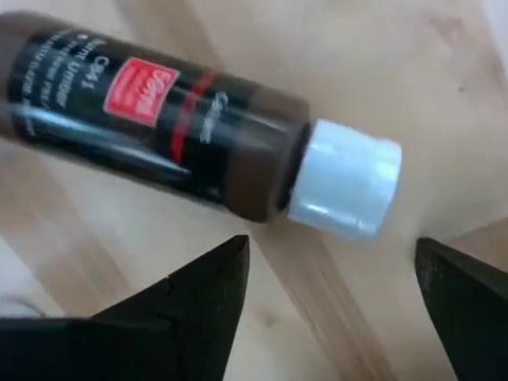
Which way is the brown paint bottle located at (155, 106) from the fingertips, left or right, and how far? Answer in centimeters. Probably 4.5 cm to the left.
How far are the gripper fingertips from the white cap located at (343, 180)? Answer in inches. 1.4 in from the fingertips.
